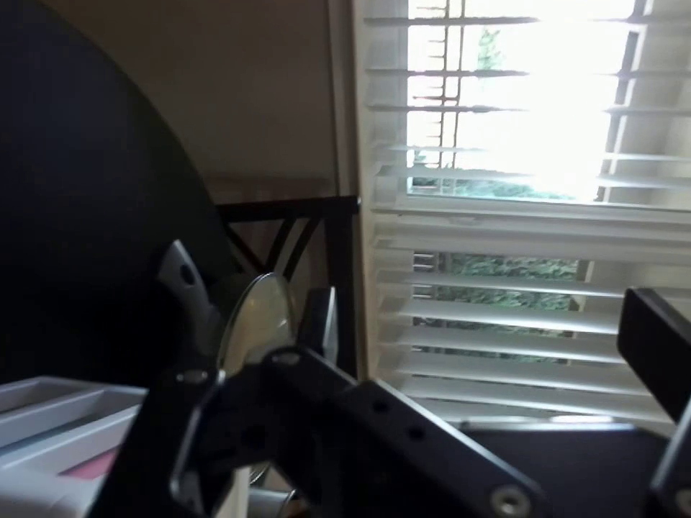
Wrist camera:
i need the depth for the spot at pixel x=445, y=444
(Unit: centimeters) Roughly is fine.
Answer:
8
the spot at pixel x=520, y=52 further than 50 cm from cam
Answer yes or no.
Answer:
Yes
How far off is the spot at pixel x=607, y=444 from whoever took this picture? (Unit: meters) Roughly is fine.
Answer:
0.09
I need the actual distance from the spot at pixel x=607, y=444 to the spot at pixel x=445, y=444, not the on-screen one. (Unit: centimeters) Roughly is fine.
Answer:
3
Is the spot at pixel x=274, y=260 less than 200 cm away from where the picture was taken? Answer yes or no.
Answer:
Yes
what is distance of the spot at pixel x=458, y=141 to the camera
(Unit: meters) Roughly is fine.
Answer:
0.94
